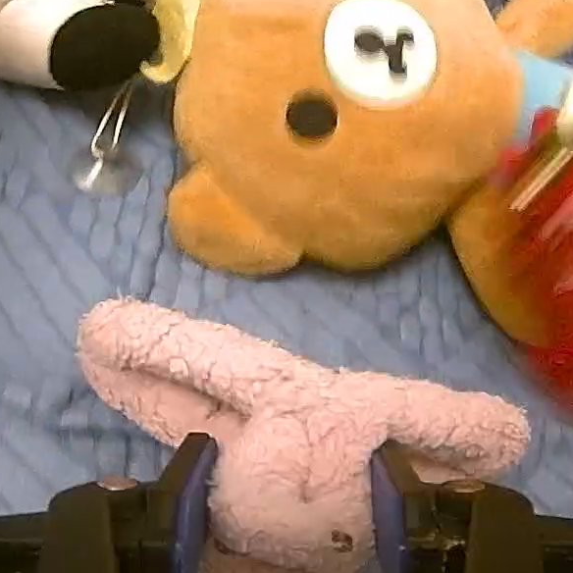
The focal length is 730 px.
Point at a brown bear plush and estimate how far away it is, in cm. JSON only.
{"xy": [349, 87], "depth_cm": 21.4}
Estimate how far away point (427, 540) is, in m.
0.101
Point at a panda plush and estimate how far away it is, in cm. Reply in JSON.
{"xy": [60, 16], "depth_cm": 23.5}
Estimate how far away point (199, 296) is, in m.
0.234
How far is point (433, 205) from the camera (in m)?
0.240
